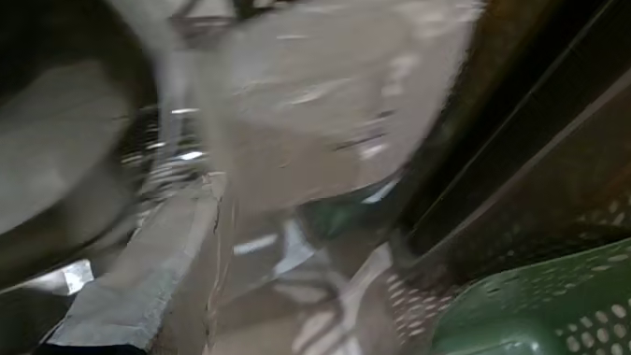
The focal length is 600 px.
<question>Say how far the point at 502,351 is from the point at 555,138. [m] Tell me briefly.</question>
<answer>The distance of the point at 502,351 from the point at 555,138 is about 0.476 m.</answer>
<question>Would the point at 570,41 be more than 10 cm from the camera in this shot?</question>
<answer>Yes.</answer>
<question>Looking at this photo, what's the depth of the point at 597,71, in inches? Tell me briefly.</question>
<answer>Seen from the camera, the point at 597,71 lies at a depth of 9.6 in.</answer>
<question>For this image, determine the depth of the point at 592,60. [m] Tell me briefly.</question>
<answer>The point at 592,60 lies at roughly 0.244 m from the camera.</answer>
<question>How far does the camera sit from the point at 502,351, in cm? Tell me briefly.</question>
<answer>The distance between the lens and the point at 502,351 is 69.2 cm.</answer>
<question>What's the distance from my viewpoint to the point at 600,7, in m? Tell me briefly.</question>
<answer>The distance from the camera to the point at 600,7 is 0.227 m.</answer>
